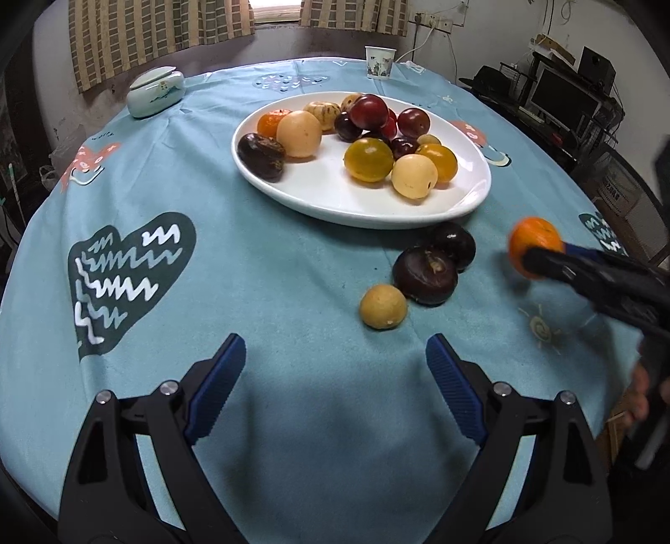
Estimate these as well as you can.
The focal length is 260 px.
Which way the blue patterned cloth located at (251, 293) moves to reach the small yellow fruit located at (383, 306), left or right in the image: right.
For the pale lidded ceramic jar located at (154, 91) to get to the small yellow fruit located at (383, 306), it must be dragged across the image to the right.
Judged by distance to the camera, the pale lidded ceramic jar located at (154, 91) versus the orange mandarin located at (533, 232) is farther.
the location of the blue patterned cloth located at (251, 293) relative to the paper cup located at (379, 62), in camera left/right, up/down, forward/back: 15.3cm left, 47.7cm down and 29.0cm back
